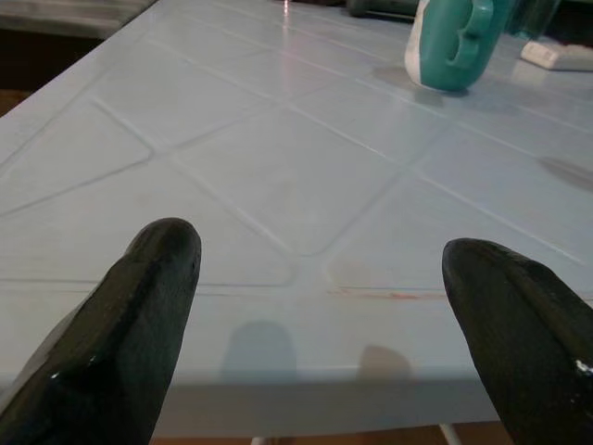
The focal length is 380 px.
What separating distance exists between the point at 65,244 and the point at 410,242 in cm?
14.4

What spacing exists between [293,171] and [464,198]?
0.316 ft

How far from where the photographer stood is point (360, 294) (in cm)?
14.4

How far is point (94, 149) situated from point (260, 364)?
0.154 meters

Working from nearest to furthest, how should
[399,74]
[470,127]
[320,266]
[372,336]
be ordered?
[372,336] < [320,266] < [470,127] < [399,74]

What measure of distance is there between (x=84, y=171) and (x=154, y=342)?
14.6 cm

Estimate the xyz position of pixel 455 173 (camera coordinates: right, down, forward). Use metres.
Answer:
(0.094, -0.028, 0.228)

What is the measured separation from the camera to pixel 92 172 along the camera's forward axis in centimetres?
18.3

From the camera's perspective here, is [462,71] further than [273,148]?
Yes

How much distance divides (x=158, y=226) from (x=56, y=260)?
0.073 meters

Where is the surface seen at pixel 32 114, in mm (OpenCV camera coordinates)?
(-161, -63, 223)

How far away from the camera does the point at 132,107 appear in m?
0.248

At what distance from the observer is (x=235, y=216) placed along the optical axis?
17.2cm

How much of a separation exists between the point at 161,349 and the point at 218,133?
179 mm

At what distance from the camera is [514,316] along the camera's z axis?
0.072 meters

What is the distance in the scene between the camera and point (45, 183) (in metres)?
0.172

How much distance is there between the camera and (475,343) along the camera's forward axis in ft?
0.277

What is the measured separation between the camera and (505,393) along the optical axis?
7.4 centimetres

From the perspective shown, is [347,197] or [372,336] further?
[347,197]

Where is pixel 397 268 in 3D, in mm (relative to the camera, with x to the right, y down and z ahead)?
(40, 20, 158)

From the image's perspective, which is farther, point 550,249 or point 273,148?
point 273,148

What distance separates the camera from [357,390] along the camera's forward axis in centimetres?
12.3

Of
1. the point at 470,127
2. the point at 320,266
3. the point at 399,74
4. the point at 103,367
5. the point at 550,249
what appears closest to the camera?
the point at 103,367
